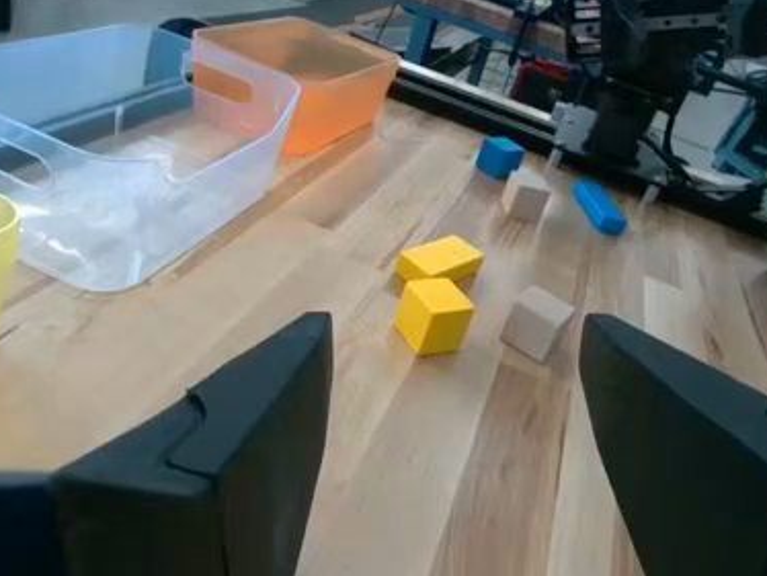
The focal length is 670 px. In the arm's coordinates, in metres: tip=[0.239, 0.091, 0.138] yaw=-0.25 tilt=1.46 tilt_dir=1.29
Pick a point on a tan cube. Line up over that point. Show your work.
Tan cube: pixel (538, 316)
Going straight down, the gripper lands: below the picture
Offset right in the picture: about 0.101 m
Offset up in the picture: about 0.234 m
Picture right, in the arm's axes = (cos(yaw), sin(yaw)) = (cos(-0.25), sin(-0.25)) = (0.969, -0.247)
Picture up, in the arm's axes = (-sin(yaw), cos(yaw)) = (0.247, 0.969)
Move = offset right * picture right + offset up * picture up = 0.101 * (0.969, -0.247) + 0.234 * (0.247, 0.969) = (0.156, 0.202) m
New position = tip + move = (0.239, 0.091) + (0.156, 0.202) = (0.395, 0.293) m
Distance to move = sqrt(0.156^2 + 0.202^2) = 0.255 m
Already lined up (within 0.02 m)? 0.255 >= 0.02, so no
